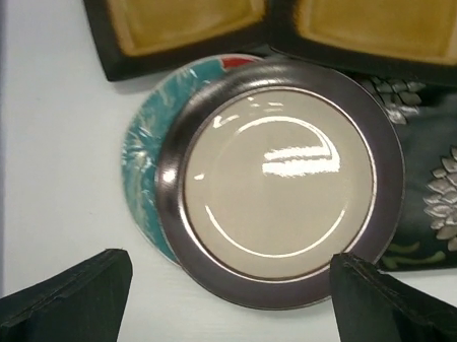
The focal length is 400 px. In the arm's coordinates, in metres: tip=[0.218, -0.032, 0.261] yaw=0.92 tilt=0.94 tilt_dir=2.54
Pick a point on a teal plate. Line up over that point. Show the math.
Teal plate: at (169, 97)
Where the gripper would land: (252, 246)
Gap right in the image ≈ -0.082 m
Gap up in the image ≈ 0.145 m
Image right, in the arm's axes = (cos(yaw), sin(yaw)) = (cos(0.92), sin(0.92)) = (0.606, 0.796)
Image up, in the arm's axes = (-sin(yaw), cos(yaw)) = (-0.796, 0.606)
Move = gap right × image right + gap up × image up = -0.082 × (0.606, 0.796) + 0.145 × (-0.796, 0.606) = (-0.165, 0.023) m
New position = tip + move = (0.218, -0.032) + (-0.165, 0.023) = (0.053, -0.009) m
Distance to move = √((-0.165)² + 0.023²) = 0.167 m
Lined up before the move (within 0.02 m)? 0.167 ≥ 0.02, so no
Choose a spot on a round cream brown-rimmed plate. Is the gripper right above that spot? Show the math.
Round cream brown-rimmed plate: at (281, 168)
Where the gripper would land: (252, 246)
Gap right in the image ≈ 0.027 m
Gap up in the image ≈ 0.072 m
Image right, in the arm's axes = (cos(yaw), sin(yaw)) = (cos(0.92), sin(0.92)) = (0.606, 0.796)
Image up, in the arm's axes = (-sin(yaw), cos(yaw)) = (-0.796, 0.606)
Move = gap right × image right + gap up × image up = 0.027 × (0.606, 0.796) + 0.072 × (-0.796, 0.606) = (-0.041, 0.065) m
New position = tip + move = (0.218, -0.032) + (-0.041, 0.065) = (0.177, 0.033) m
Distance to move = √((-0.041)² + 0.065²) = 0.077 m
Lined up (within 0.02 m)? 0.077 ≥ 0.02, so no
